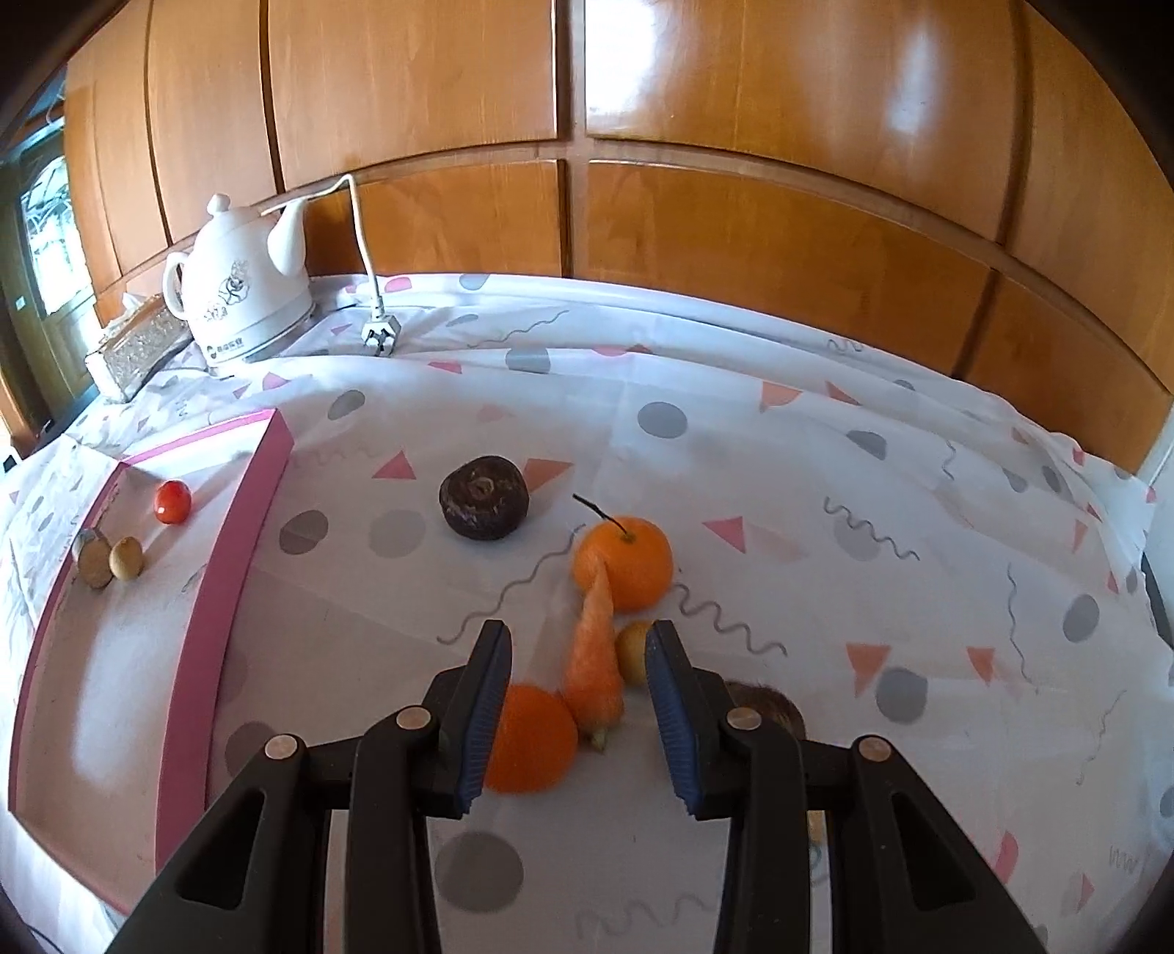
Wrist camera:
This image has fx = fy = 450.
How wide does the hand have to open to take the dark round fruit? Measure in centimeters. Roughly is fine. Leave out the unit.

4

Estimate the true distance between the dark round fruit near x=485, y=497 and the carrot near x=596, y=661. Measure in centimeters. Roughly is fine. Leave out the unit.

9

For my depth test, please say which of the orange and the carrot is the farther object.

carrot

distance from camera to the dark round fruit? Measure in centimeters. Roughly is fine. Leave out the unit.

20

